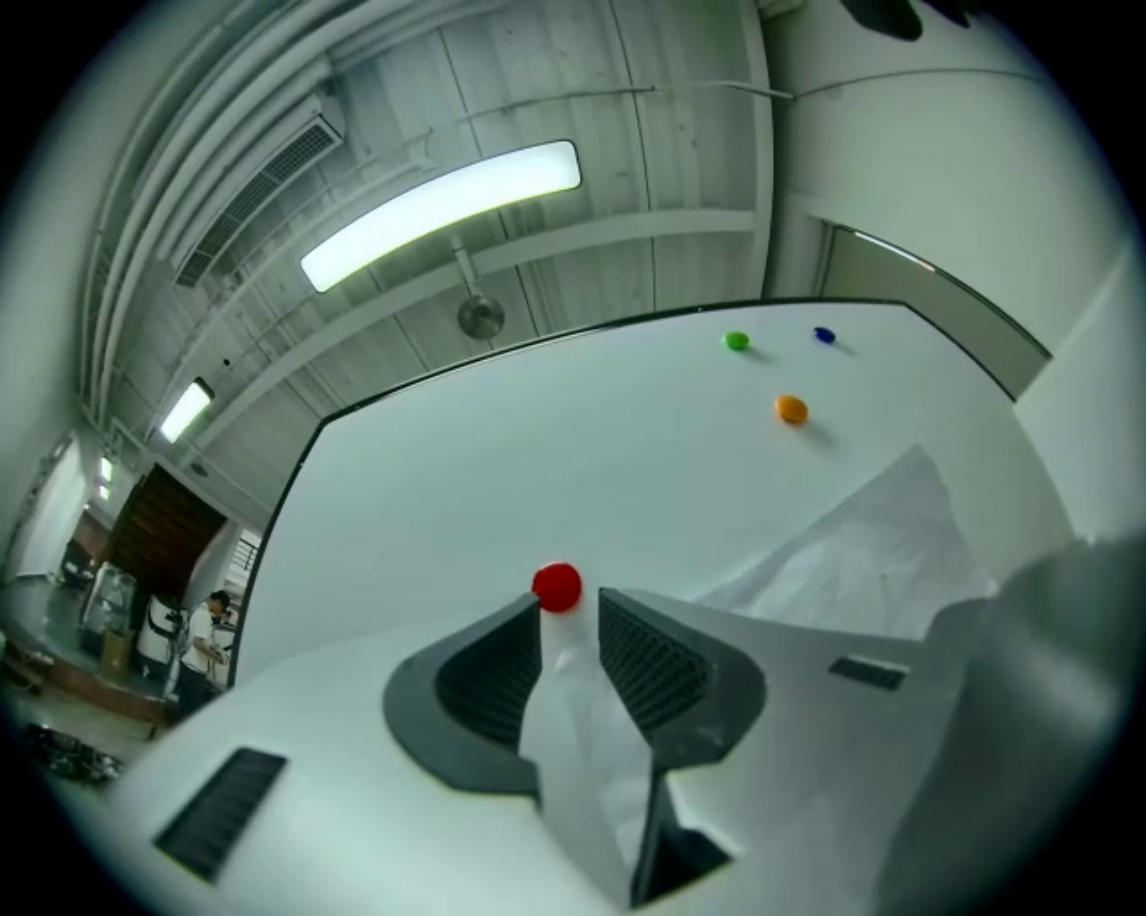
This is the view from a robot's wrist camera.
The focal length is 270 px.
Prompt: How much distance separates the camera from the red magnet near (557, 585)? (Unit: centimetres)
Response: 15 centimetres

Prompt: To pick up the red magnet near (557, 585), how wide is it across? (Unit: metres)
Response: 0.03 metres

